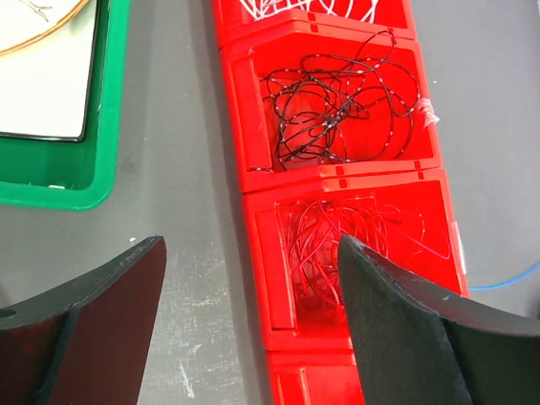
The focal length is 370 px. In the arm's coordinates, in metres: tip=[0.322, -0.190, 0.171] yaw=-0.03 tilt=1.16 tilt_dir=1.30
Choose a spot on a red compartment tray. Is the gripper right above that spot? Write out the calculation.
Red compartment tray: pixel (236, 24)
Where the gripper would land: (154, 263)
Offset right in the picture: about 0.041 m
Offset up in the picture: about 0.187 m
Picture right, in the arm's axes = (cos(yaw), sin(yaw)) = (cos(-0.03), sin(-0.03)) = (1.000, -0.030)
Picture up, in the arm's axes = (-sin(yaw), cos(yaw)) = (0.030, 1.000)
Move = offset right * picture right + offset up * picture up = 0.041 * (1.000, -0.030) + 0.187 * (0.030, 1.000) = (0.047, 0.186) m
New position = tip + move = (0.322, -0.190) + (0.047, 0.186) = (0.369, -0.004) m
Length of the move = sqrt(0.047^2 + 0.186^2) = 0.192 m
Lined up (within 0.02 m)? 0.192 >= 0.02, so no
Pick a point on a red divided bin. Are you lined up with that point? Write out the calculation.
Red divided bin: pixel (248, 60)
Where the gripper would land: (154, 263)
Offset right in the picture: about 0.052 m
Offset up in the picture: about 0.157 m
Picture right, in the arm's axes = (cos(yaw), sin(yaw)) = (cos(-0.03), sin(-0.03)) = (1.000, -0.030)
Picture up, in the arm's axes = (-sin(yaw), cos(yaw)) = (0.030, 1.000)
Move = offset right * picture right + offset up * picture up = 0.052 * (1.000, -0.030) + 0.157 * (0.030, 1.000) = (0.057, 0.155) m
New position = tip + move = (0.322, -0.190) + (0.057, 0.155) = (0.379, -0.035) m
Length of the move = sqrt(0.057^2 + 0.155^2) = 0.165 m
Lined up (within 0.02 m)? 0.165 >= 0.02, so no
